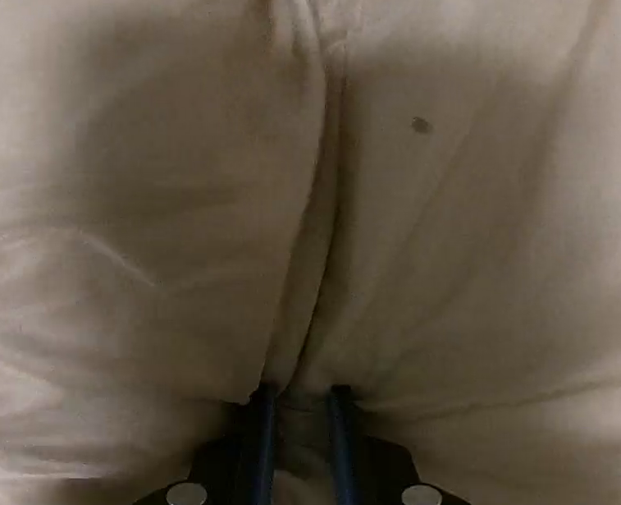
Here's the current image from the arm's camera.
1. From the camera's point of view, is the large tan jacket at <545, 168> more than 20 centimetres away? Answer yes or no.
no
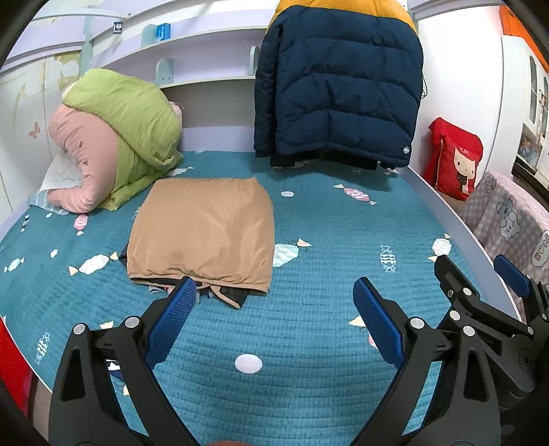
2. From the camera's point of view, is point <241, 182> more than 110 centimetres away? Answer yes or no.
no
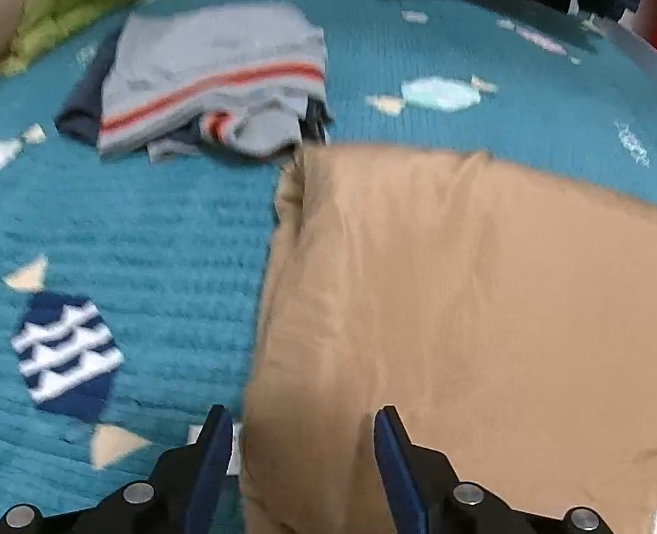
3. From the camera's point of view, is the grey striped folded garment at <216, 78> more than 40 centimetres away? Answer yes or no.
no
